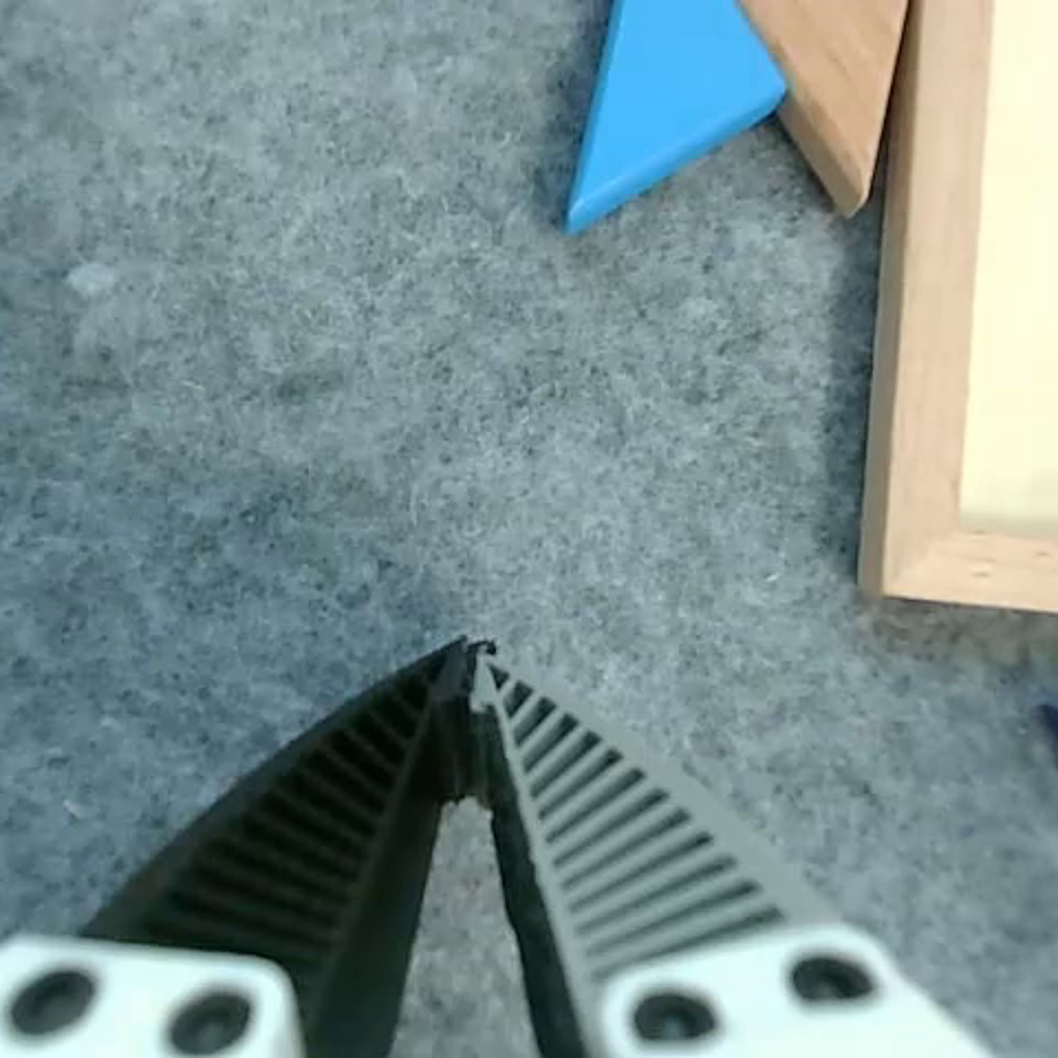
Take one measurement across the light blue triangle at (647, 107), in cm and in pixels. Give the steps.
Real span ≈ 1.9 cm
Opposite edges: (606, 40), (682, 164)
Apparent span = sqrt((682 - 606)^2 + (164 - 40)^2) = 145 px
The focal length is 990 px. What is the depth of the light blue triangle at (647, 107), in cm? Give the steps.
Depth = focal length * real span / apparent span = 990 * 1.9 / 145 = 13.0 cm
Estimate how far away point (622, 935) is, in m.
0.079
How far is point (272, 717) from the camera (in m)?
0.133
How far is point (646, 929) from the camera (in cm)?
7.9
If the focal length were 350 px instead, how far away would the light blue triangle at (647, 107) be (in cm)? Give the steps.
Depth = focal length * real span / apparent span = 350 * 1.9 / 145 = 4.6 cm
